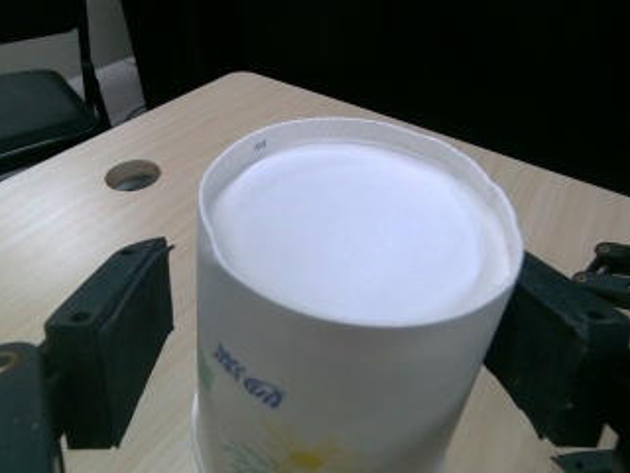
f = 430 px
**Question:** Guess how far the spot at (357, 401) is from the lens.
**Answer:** Depth: 6.2 centimetres.

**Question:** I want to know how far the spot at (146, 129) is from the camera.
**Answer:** 43.4 centimetres from the camera.

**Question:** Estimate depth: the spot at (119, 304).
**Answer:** Close to 7.1 centimetres.

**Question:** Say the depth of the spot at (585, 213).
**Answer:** Roughly 38.4 centimetres from the viewpoint.

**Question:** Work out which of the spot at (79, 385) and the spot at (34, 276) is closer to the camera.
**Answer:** The spot at (79, 385) is in front.

